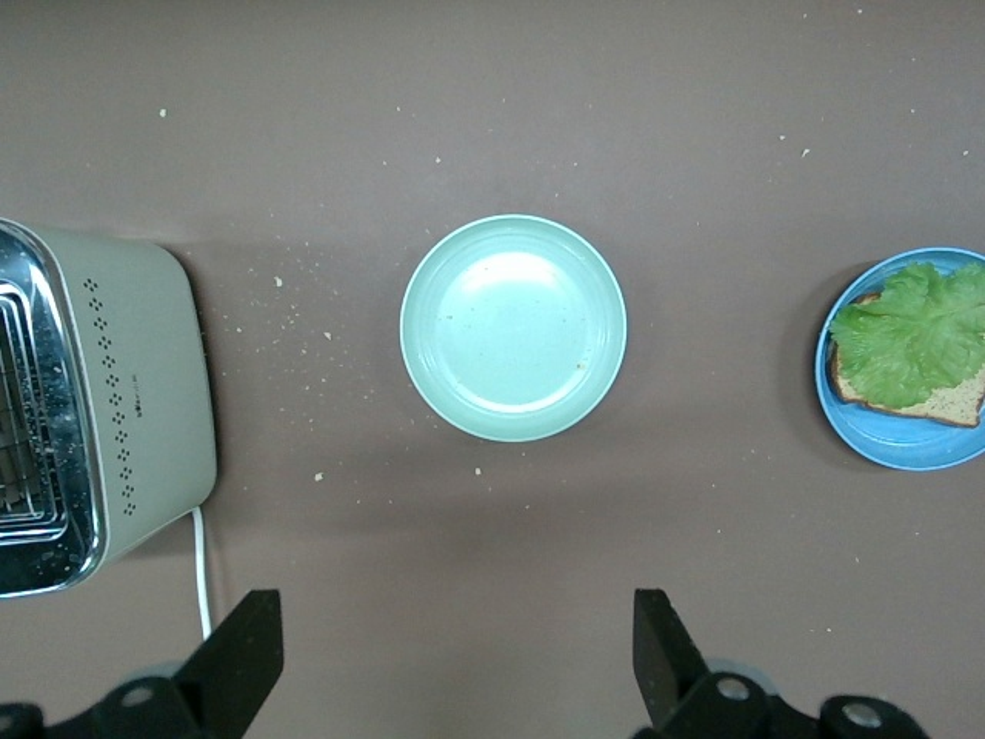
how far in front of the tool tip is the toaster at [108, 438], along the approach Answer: 22.9cm
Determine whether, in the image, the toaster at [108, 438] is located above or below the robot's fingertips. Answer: above
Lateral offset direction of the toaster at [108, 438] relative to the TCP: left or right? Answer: left
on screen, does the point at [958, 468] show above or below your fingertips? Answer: above
